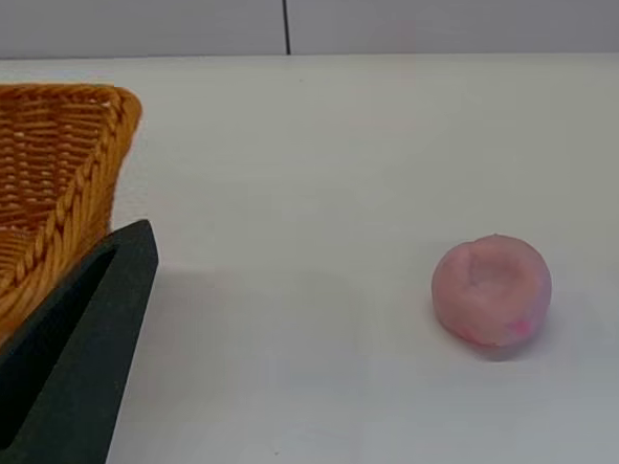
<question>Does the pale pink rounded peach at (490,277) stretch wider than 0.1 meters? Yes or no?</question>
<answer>No</answer>
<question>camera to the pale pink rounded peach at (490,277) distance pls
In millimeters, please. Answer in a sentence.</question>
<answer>The pale pink rounded peach at (490,277) appears at a camera distance of 338 millimeters.</answer>
